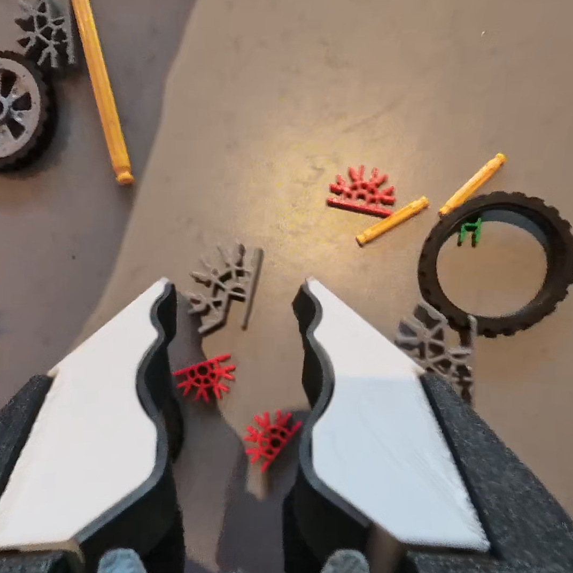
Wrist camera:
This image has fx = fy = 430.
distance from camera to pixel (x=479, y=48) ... 15.9cm
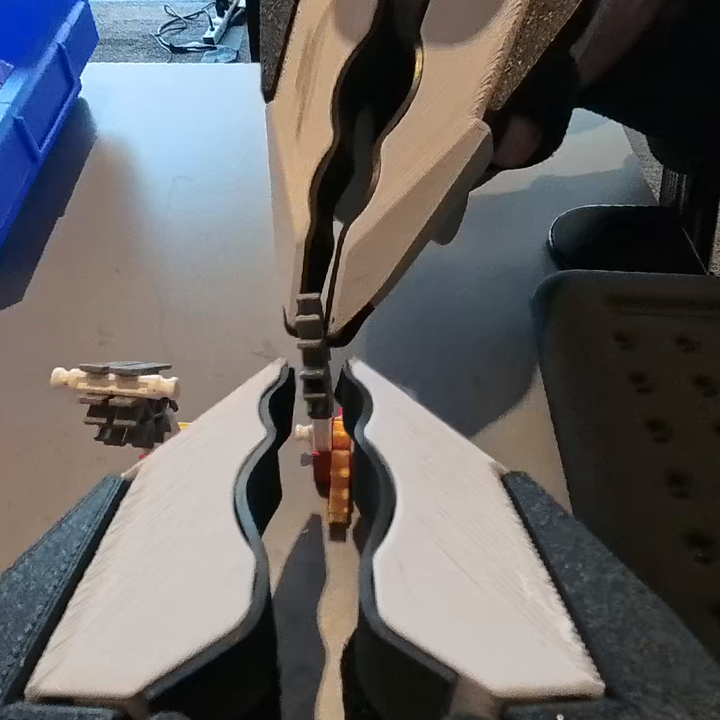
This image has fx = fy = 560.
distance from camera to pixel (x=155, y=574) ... 7.2cm
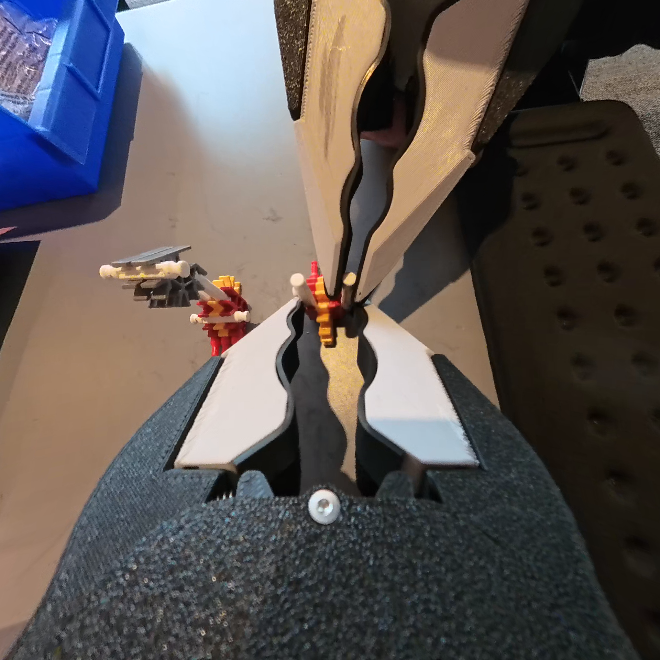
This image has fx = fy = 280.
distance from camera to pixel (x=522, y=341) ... 12.6cm
